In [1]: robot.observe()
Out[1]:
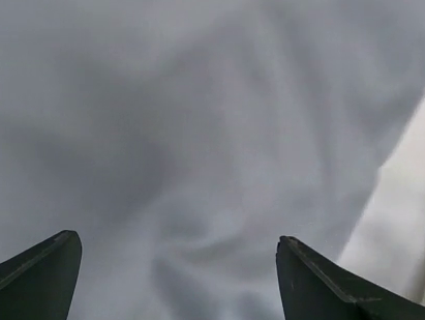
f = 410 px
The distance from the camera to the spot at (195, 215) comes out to 0.313 metres.
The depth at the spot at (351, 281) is 0.096 metres.
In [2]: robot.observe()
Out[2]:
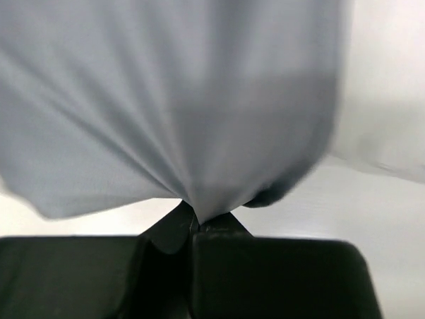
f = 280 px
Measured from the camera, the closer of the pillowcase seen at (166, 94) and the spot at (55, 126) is the pillowcase seen at (166, 94).
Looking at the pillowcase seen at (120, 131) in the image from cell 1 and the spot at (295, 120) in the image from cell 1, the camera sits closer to the pillowcase seen at (120, 131) in the image from cell 1.
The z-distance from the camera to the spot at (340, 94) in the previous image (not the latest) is 0.337 metres.
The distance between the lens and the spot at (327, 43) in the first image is 0.329 metres.
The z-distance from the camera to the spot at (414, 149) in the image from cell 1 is 0.430 metres.
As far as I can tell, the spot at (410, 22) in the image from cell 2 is 0.300 metres from the camera.
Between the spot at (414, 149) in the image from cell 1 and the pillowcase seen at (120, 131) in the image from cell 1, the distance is 0.315 metres.
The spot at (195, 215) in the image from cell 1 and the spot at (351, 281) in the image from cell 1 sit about 0.223 metres from each other.
